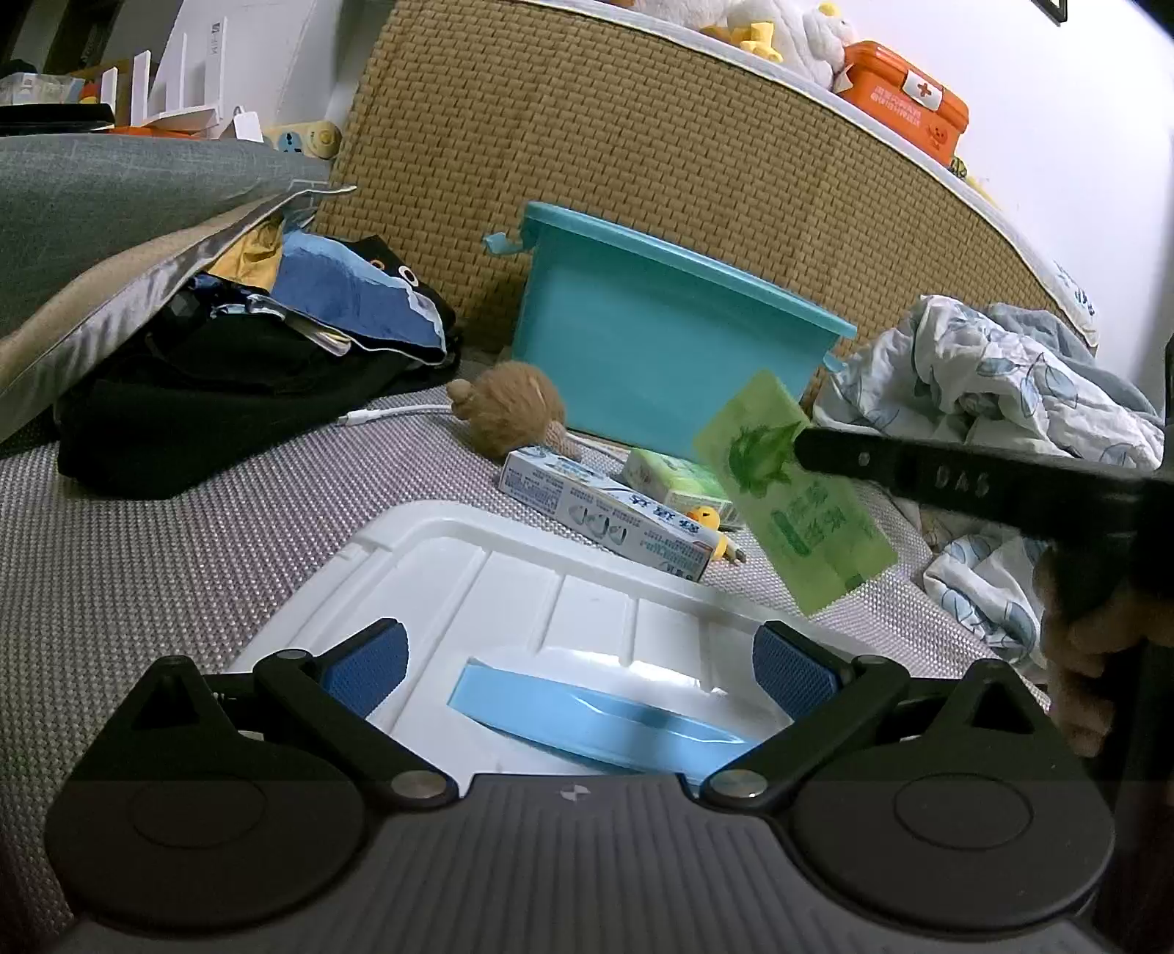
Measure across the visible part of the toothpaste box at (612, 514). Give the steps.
Actual span ≈ 12.1 cm
Edges: (505, 461), (707, 562)
Span in the image = sqrt((707 - 505)^2 + (562 - 461)^2) = 226 px
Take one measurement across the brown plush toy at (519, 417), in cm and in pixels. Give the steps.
Actual span ≈ 6.0 cm
Edges: (469, 433), (562, 404)
Span in the image = sqrt((562 - 469)^2 + (433 - 404)^2) = 97 px
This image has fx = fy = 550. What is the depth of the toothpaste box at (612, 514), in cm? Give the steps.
Distance = focal length * actual span / span in the image = 550 * 12.1 / 226 = 29.4 cm
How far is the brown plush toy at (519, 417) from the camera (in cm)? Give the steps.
Distance = focal length * actual span / span in the image = 550 * 6.0 / 97 = 34.0 cm
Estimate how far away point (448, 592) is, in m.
0.20
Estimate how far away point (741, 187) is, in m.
0.52
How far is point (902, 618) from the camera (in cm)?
30.7
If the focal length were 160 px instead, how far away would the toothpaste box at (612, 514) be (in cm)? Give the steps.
Distance = focal length * actual span / span in the image = 160 * 12.1 / 226 = 8.6 cm
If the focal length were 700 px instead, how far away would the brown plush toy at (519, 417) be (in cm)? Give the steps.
Distance = focal length * actual span / span in the image = 700 * 6.0 / 97 = 43.3 cm
